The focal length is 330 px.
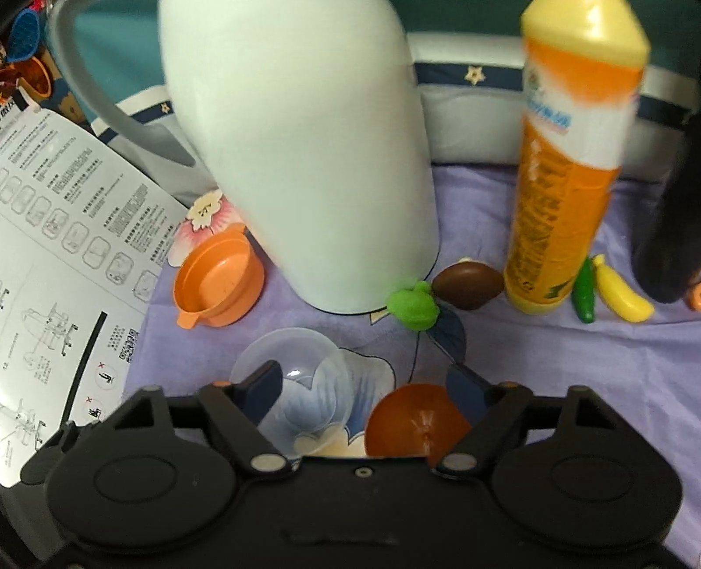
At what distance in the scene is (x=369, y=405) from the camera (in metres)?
0.221

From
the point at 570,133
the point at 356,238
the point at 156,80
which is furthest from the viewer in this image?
the point at 156,80

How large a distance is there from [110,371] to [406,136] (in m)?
0.408

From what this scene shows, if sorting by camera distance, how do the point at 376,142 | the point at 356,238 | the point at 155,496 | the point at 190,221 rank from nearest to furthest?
1. the point at 155,496
2. the point at 376,142
3. the point at 356,238
4. the point at 190,221

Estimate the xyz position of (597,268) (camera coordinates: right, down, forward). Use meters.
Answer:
(0.189, -0.015, 0.213)

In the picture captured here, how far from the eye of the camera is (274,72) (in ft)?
0.355

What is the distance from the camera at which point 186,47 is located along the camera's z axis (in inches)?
3.84

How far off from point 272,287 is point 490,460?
0.884ft

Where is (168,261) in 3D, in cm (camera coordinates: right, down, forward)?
(-23.8, -3.3, 34.6)

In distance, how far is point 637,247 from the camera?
0.694ft

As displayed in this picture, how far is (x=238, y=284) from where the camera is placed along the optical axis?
0.264 metres

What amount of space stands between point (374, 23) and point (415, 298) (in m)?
0.174

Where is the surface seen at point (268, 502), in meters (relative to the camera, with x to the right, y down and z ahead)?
(-0.016, 0.036, 0.044)

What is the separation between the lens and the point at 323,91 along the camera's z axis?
11.9 cm

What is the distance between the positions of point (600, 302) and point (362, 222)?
0.197m

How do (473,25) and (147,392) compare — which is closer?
(147,392)

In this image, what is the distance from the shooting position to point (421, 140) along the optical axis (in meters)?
0.186

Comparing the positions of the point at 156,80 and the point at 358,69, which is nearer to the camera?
the point at 358,69

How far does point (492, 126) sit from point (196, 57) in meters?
0.230

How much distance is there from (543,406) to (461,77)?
0.800 feet

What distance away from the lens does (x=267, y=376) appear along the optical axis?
0.378 ft

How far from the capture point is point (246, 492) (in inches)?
1.82
